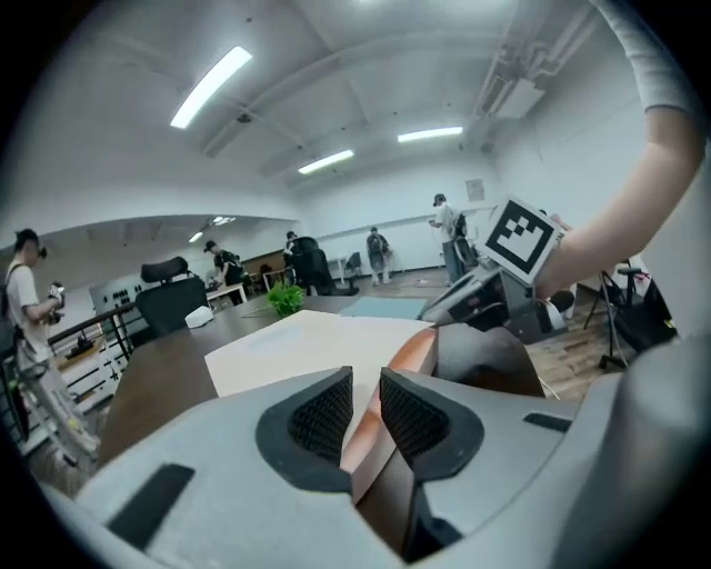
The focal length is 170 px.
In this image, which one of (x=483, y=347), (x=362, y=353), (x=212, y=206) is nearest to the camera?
(x=362, y=353)

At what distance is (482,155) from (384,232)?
3428mm

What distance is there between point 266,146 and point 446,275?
16.042ft

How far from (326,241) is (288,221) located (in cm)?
132.3

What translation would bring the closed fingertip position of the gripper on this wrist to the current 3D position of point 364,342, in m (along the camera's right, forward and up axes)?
(-0.004, 0.108, -0.025)

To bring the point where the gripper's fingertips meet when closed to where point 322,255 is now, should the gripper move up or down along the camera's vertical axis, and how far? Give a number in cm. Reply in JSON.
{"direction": "up", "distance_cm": 34.4}

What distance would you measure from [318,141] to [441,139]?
302.3 cm

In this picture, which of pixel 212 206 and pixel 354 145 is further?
pixel 354 145

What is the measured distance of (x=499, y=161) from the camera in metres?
2.866

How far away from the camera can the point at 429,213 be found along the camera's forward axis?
158.51 inches

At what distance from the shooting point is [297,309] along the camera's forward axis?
1.970 ft

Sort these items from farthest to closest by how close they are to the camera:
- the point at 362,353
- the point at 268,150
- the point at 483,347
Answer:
1. the point at 268,150
2. the point at 483,347
3. the point at 362,353

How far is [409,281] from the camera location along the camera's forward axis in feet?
12.489

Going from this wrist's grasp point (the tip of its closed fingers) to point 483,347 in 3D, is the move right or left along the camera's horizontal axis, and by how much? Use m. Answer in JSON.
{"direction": "right", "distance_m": 0.196}

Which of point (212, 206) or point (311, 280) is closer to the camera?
point (311, 280)

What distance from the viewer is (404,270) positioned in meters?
4.685

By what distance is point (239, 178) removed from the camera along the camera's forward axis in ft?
9.258

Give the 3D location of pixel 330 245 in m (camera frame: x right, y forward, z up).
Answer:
(-0.955, 4.975, 1.208)

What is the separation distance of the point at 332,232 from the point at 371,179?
6.090ft

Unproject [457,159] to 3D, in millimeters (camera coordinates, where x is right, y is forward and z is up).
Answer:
(2428, 3365, 3207)

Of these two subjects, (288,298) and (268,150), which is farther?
(268,150)

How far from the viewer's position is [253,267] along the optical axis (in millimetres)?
5745

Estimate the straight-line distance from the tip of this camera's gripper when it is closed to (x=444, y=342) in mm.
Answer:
226

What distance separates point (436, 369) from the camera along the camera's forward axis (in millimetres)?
226

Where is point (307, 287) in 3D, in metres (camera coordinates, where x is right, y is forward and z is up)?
(-0.605, 1.802, -0.028)

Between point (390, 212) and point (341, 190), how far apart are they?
1.514 m

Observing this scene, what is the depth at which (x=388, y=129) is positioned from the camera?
106.49 inches
